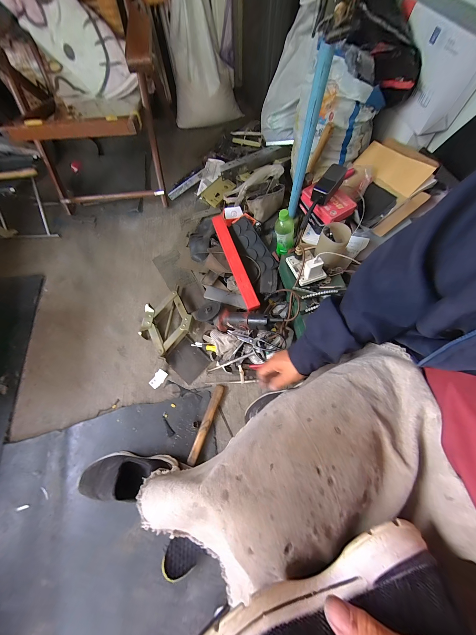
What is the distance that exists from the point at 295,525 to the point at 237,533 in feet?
0.203

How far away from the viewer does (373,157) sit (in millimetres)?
657

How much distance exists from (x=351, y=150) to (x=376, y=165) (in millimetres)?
91

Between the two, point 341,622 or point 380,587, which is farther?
point 380,587

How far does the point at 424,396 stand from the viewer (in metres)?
0.273

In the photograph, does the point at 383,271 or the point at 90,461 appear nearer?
the point at 383,271

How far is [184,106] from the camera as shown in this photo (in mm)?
1015

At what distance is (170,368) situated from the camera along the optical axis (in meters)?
0.708

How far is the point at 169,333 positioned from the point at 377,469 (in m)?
0.658

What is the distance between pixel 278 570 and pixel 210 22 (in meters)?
1.422

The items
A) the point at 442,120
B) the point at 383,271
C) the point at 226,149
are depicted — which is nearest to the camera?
the point at 383,271

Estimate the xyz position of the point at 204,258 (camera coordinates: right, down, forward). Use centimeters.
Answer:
(-13.2, -22.9, 83.1)

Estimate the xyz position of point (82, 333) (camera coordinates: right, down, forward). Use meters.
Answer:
(-0.546, 0.055, 0.750)

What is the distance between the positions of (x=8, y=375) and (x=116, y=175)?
0.965 meters

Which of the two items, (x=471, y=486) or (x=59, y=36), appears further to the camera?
(x=59, y=36)

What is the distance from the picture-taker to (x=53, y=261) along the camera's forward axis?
854 millimetres

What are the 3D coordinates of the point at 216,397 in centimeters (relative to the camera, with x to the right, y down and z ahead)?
(-6.5, 24.6, 65.1)

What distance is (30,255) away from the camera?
2.817 ft

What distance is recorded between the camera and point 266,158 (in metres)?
0.908

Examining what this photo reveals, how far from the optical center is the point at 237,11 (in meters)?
0.759

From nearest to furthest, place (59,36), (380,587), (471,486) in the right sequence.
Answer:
(380,587) < (471,486) < (59,36)

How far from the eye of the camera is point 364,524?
243 millimetres

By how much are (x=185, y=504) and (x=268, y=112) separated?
3.967 feet
